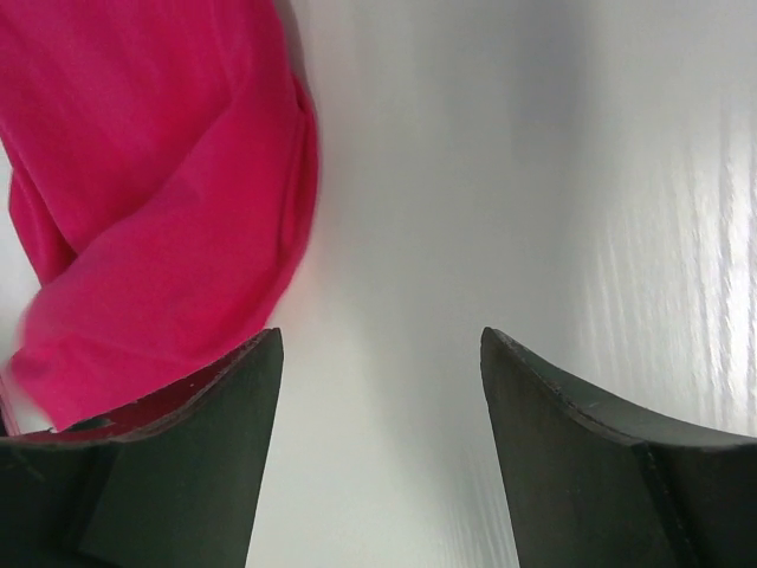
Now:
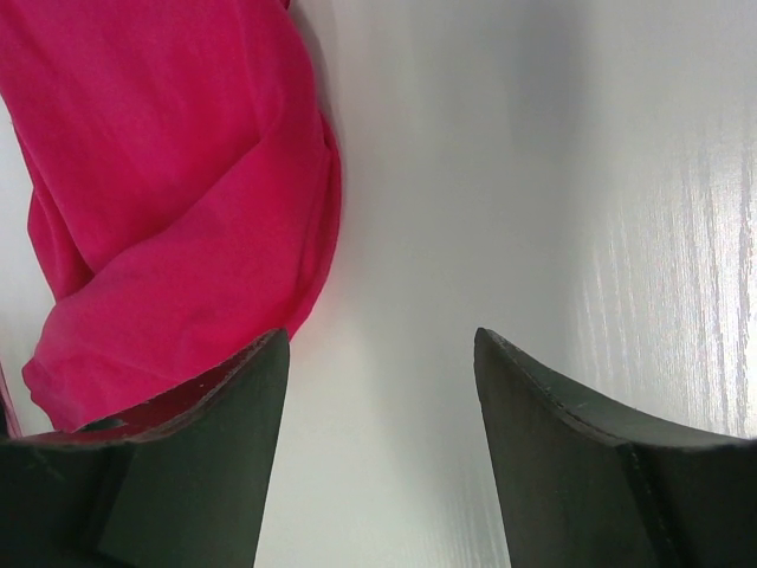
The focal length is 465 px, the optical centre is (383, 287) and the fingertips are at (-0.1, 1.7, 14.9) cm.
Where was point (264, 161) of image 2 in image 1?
[235, 125]
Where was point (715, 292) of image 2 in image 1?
[721, 292]
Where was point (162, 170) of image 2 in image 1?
[138, 143]
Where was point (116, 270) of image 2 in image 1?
[98, 250]
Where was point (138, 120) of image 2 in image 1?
[111, 90]
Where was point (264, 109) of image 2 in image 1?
[233, 69]
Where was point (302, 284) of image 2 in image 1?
[282, 258]
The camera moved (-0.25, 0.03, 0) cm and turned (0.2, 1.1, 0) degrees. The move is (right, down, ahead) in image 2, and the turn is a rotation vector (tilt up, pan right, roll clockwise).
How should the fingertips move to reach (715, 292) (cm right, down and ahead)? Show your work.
In image 1: (721, 292)
Lens distortion: small
Corrected for the turn = (721, 292) rotated by (-0.2, -1.1, 0) degrees = (708, 294)
Disparity in x = 708 − 715 = -7 px, too small to triangulate
Depth by eye ≈ 17.8 cm
Right of the camera ≈ 12.9 cm
Down from the camera ≈ 0.2 cm
Offset = (right, down, depth) − fingertips = (12.9, 0.2, 17.8) − (-0.1, 1.7, 14.9) = (13.0, -1.5, 2.9) cm
Is that point where the fingertips would close? no
